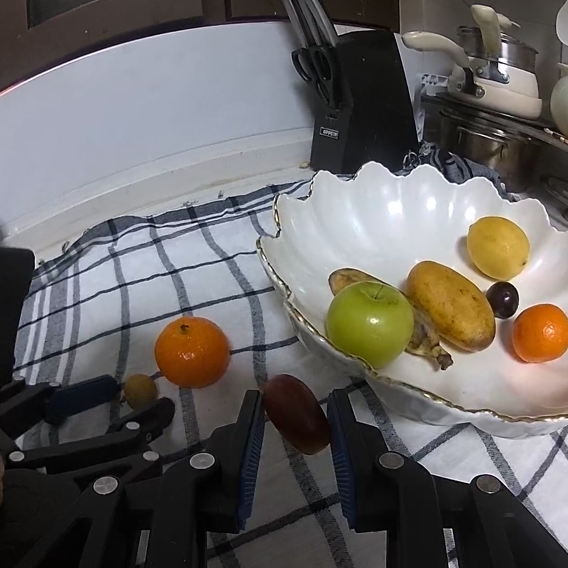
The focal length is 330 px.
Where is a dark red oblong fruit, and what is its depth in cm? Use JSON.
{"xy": [295, 414], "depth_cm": 11.2}
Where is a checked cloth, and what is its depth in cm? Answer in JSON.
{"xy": [121, 288], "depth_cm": 28.6}
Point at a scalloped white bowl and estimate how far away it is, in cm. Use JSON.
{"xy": [373, 199], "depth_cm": 29.5}
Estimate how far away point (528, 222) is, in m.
0.26
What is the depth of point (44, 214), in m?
0.35
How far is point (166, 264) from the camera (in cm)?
30.8
